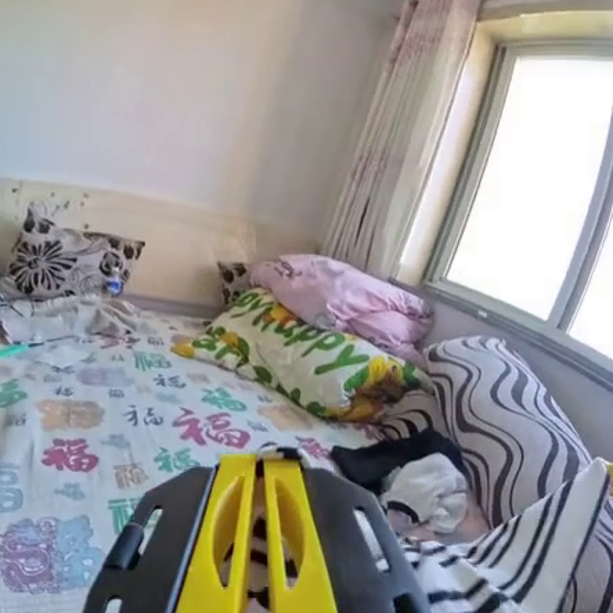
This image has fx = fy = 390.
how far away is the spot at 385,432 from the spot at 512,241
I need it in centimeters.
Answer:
119.9 centimeters.
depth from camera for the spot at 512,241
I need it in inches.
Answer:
74.1 inches.
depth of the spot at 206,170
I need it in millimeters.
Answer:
2424 millimeters.
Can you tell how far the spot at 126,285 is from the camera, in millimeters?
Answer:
2219 millimeters.
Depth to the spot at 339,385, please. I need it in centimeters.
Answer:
139.1 centimeters.
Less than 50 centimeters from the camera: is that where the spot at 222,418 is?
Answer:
No.
